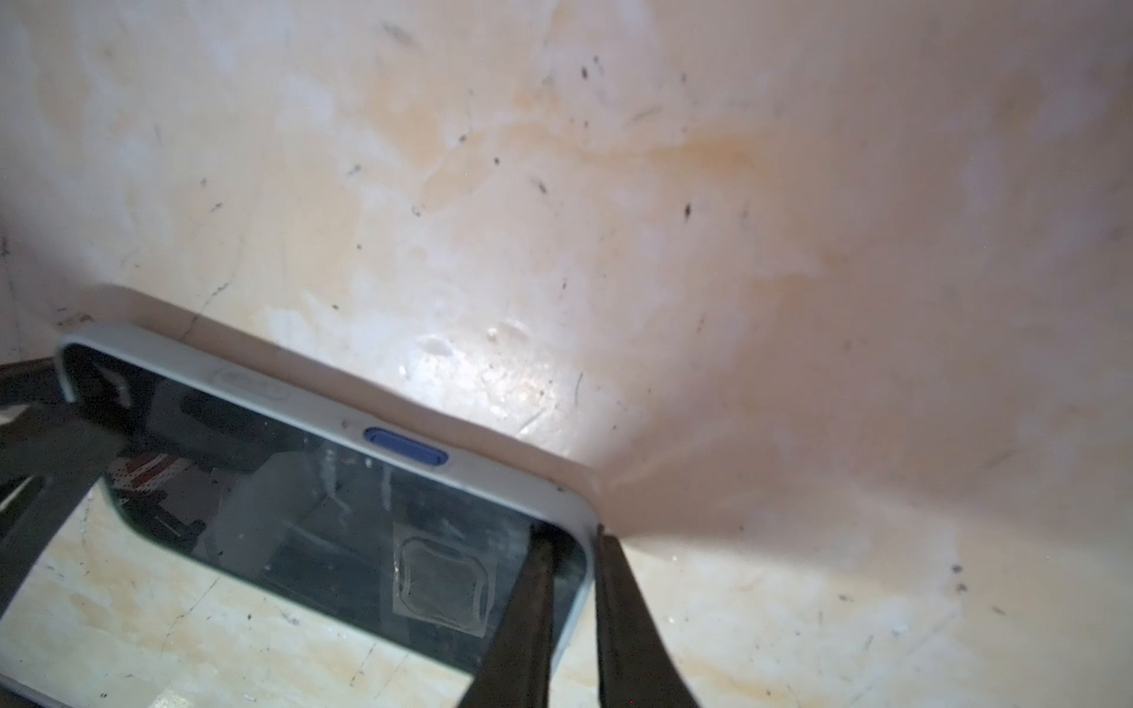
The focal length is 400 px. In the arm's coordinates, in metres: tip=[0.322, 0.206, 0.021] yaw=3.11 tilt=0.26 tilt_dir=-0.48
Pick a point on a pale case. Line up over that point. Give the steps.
Pale case: at (307, 405)
Where the gripper would land: (570, 568)
Offset right in the image ≈ -0.068 m
Offset up in the image ≈ 0.033 m
Image right, in the arm's axes = (cos(yaw), sin(yaw)) = (cos(3.11), sin(3.11)) = (-1.000, 0.032)
Image up, in the arm's axes = (-sin(yaw), cos(yaw)) = (-0.032, -1.000)
Move = offset right × image right + offset up × image up = -0.068 × (-1.000, 0.032) + 0.033 × (-0.032, -1.000) = (0.067, -0.035) m
Goal = tip + move = (0.322, 0.206) + (0.067, -0.035) = (0.389, 0.171) m
Length of the move = √(0.067² + (-0.035)²) = 0.076 m
Lined up before the move (within 0.02 m)? 0.076 ≥ 0.02, so no
